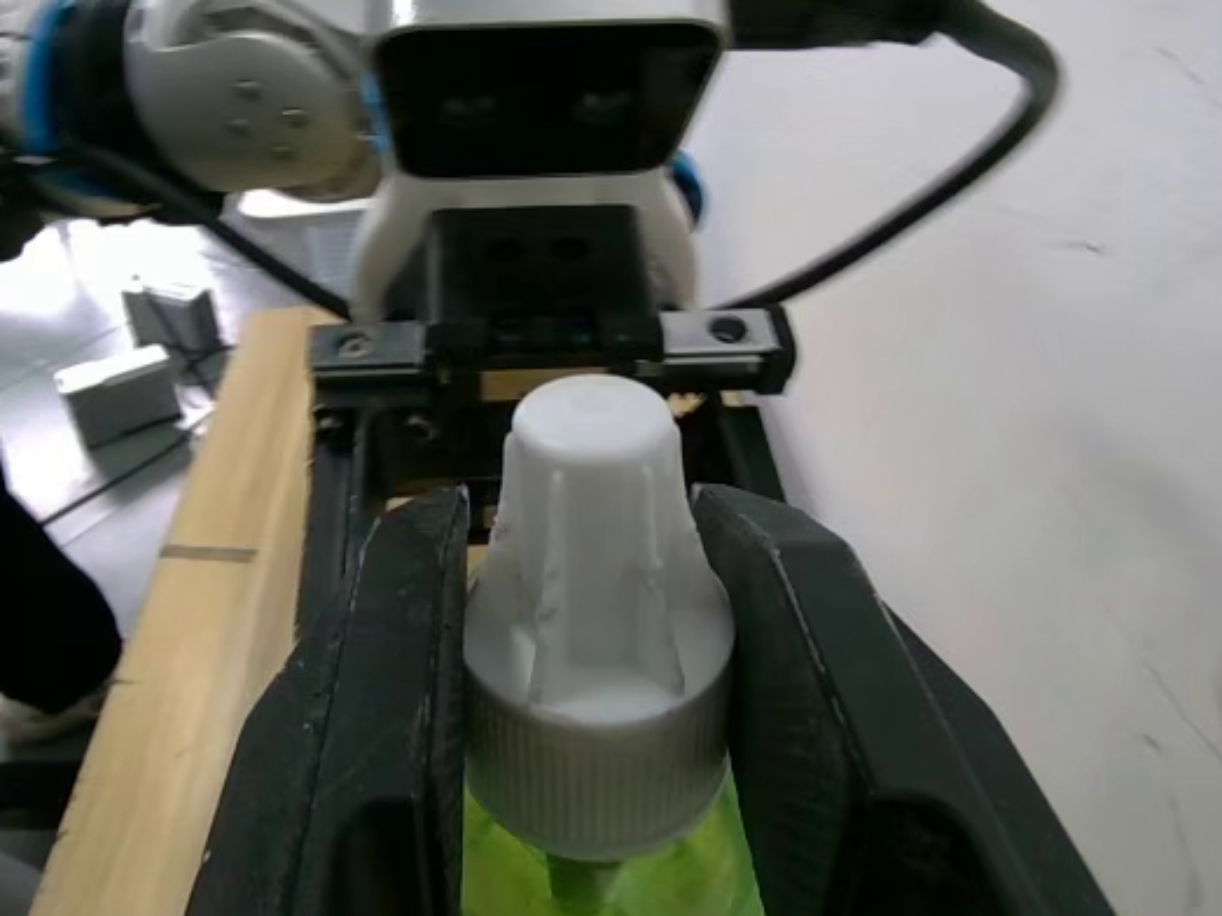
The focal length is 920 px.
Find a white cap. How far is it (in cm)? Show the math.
Pixel: (596, 613)
Endpoints: (599, 377), (599, 858)
Span in the image = 858 - 377 = 481 px
Actual span: about 4.6 cm
Depth = focal length * actual span / span in the image = 920 * 4.6 / 481 = 8.8 cm
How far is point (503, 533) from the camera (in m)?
0.089
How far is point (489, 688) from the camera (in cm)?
8.1
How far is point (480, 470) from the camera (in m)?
0.147
